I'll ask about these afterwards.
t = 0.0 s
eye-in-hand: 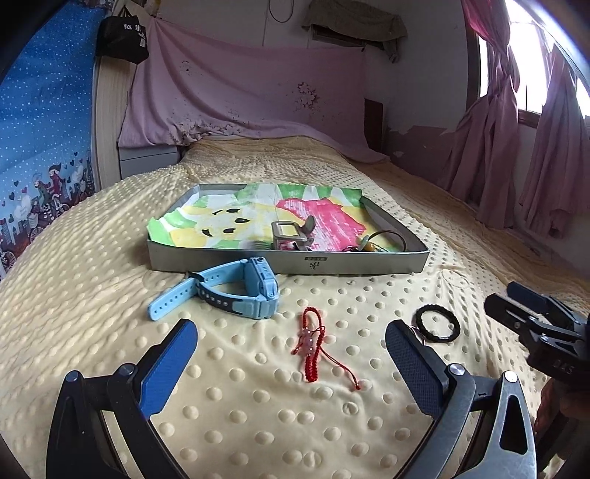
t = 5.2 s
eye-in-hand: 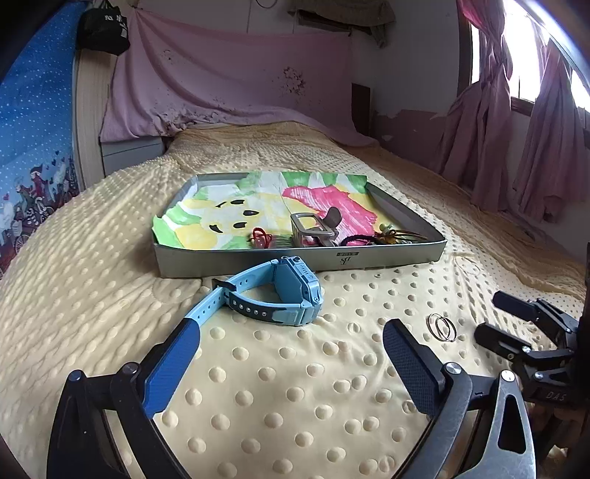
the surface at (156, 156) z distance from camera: 103.5 cm
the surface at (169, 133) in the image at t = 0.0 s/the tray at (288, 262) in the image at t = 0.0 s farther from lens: the surface at (169, 133) in the image at t = 0.0 s
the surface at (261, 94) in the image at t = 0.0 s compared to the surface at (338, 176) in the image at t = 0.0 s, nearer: the surface at (338, 176) in the image at t = 0.0 s
